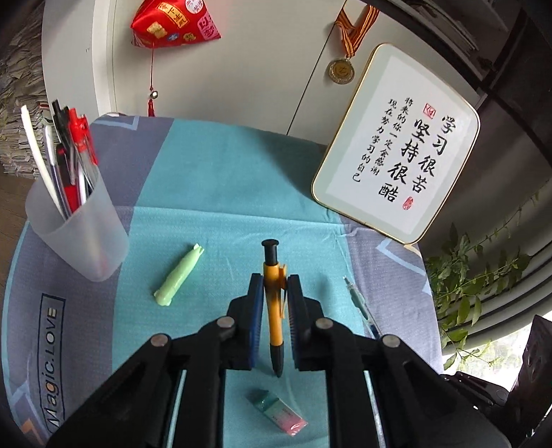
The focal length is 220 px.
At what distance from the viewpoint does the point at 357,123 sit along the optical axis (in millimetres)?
230

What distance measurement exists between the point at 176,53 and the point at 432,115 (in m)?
0.53

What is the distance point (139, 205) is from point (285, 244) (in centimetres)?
17.0

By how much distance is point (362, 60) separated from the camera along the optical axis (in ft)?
1.23

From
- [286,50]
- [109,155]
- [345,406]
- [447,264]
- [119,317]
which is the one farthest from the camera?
[447,264]

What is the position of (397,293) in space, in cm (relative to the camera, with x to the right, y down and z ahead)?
(16.1, 9.2, 24.6)

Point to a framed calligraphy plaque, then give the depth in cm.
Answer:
(398, 144), 23.2 cm

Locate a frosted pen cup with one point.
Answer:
[81,236]

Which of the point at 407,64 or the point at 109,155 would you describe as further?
the point at 109,155

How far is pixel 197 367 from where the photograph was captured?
5.3cm

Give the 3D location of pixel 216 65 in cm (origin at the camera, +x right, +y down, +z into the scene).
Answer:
(-14.0, -37.2, 39.6)

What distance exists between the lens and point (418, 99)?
199 millimetres

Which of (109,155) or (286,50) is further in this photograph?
(286,50)

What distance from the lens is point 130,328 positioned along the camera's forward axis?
144 millimetres

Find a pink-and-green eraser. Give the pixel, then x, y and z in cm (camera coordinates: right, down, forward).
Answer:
[277, 411], at (0.0, 16.0, 13.4)

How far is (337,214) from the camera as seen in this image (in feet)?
0.94

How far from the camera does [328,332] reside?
0.07 meters

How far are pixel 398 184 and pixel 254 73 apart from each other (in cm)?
40.6

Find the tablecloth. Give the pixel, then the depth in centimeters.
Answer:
[213, 186], 25.4 centimeters

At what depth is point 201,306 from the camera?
17.8cm

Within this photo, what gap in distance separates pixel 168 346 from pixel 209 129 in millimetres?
326
